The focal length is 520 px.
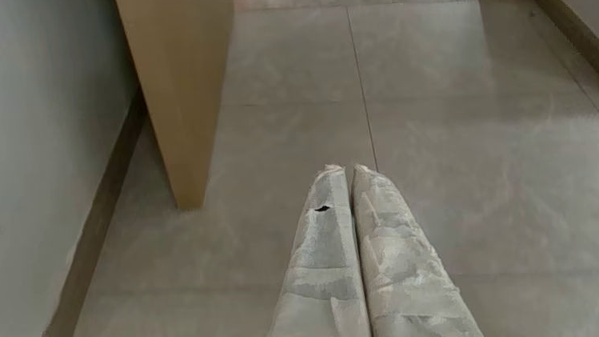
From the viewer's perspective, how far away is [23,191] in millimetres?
804

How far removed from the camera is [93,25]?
112.5cm

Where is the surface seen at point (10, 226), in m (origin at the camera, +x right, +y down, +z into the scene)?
(-0.426, 0.087, 0.761)

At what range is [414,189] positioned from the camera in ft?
3.77

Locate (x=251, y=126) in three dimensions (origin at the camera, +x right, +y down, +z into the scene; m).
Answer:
(-0.124, -0.106, 1.353)

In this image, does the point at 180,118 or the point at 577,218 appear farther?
the point at 577,218

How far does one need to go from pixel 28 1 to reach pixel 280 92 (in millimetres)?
721

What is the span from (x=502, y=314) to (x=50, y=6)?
962 mm

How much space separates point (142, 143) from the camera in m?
1.31

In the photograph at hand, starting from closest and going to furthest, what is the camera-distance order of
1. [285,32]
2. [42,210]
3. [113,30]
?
[42,210], [113,30], [285,32]

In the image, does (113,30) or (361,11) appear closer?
(113,30)

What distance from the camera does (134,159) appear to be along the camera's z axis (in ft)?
4.13

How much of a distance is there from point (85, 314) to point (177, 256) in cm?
19.7

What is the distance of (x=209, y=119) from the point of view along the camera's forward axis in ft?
4.09

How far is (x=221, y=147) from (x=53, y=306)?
559 mm

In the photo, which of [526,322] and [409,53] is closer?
[526,322]

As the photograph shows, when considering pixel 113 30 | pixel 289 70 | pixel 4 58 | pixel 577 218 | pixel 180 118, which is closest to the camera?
pixel 4 58

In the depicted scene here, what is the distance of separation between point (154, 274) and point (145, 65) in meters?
0.39

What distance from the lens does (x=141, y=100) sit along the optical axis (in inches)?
55.18

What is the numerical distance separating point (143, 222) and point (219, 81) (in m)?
0.51

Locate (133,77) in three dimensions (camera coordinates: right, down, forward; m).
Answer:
(-0.430, -0.233, 1.368)

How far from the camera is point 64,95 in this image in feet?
3.18

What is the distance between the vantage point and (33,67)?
2.807ft
